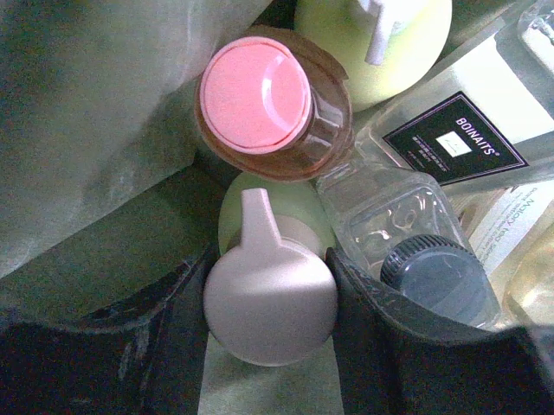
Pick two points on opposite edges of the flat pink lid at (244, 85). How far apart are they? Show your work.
Real size ≈ 3.0 cm
Opposite edges: (215, 56), (295, 136)
Size in the image = √((295 - 215)² + (136 - 56)²) = 113 px
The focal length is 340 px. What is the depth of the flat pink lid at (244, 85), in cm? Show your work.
Depth = focal length × real size / size in the image = 340 × 3.0 / 113 = 9.0 cm
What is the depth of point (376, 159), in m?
0.25
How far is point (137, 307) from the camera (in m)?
0.08
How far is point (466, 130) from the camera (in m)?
0.17
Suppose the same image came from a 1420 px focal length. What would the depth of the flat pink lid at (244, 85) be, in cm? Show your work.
Depth = focal length × real size / size in the image = 1420 × 3.0 / 113 = 37.7 cm
